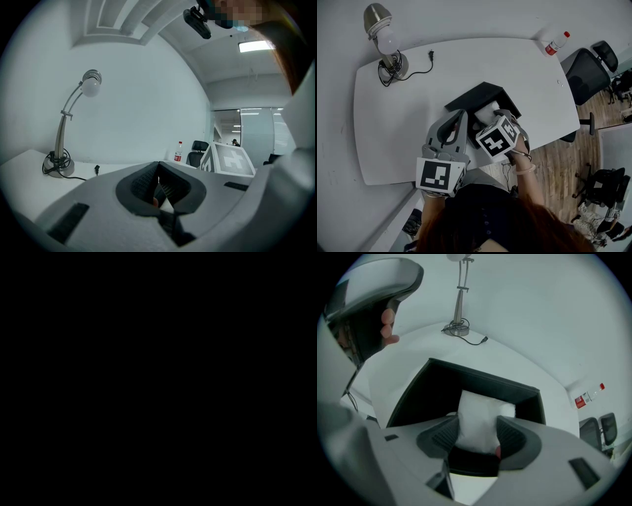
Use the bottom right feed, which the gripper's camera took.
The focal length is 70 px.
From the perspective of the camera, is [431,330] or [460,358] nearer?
[460,358]

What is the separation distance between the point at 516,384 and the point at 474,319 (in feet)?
1.679

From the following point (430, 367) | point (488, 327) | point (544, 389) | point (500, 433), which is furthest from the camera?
point (488, 327)

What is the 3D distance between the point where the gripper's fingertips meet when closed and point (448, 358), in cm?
21.4

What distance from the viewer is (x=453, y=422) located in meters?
0.084

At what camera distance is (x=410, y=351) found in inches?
9.66

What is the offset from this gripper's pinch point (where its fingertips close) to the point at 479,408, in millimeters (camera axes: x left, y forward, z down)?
(-12, -4, -11)

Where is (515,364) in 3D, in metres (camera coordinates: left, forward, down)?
(-0.177, 0.303, -0.065)

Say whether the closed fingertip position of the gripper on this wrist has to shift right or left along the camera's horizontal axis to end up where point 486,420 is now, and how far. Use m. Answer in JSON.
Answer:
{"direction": "right", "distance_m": 0.022}

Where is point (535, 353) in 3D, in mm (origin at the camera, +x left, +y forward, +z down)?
(-330, 331, -141)

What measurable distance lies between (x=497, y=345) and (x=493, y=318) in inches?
6.71

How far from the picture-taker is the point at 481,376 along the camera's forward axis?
0.109m

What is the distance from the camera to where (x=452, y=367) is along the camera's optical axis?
4.33 inches

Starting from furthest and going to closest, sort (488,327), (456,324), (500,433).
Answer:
(488,327) > (456,324) > (500,433)

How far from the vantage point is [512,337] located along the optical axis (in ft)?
1.177

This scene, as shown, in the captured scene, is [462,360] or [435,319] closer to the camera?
[462,360]

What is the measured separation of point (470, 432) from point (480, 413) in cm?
3.1

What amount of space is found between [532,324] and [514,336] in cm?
10.9

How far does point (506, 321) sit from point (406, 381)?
0.511 metres

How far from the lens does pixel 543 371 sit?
32.8cm

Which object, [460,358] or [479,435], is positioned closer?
[479,435]

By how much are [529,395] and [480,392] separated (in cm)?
8.7

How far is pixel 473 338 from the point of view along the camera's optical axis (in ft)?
1.253

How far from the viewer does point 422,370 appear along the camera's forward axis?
0.099 metres

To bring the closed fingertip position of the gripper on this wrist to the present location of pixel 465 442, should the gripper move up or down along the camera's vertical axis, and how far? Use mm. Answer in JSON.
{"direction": "down", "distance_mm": 39}

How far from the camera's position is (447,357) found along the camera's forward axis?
0.255 metres

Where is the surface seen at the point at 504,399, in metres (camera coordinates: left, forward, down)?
(-0.052, 0.127, 0.036)
